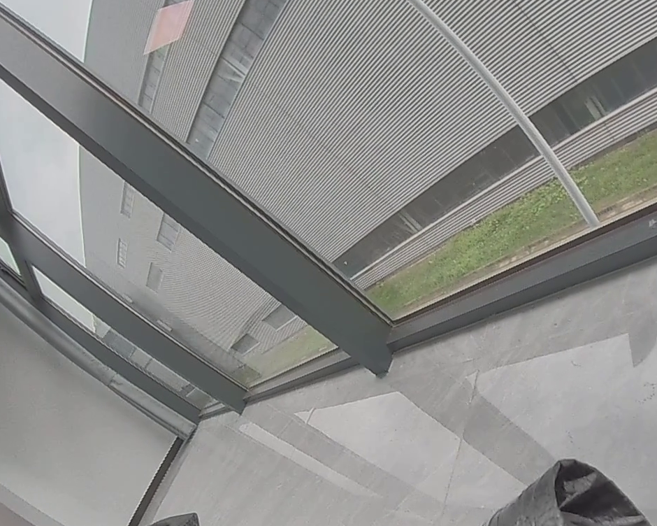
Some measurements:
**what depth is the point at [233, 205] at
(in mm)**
1030 mm.

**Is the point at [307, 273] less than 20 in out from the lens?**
No.

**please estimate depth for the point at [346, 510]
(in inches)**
31.0 in.

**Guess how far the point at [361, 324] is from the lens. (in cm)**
109.5 cm.

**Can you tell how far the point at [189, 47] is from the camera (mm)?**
801 mm.

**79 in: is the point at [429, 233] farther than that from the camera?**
No.

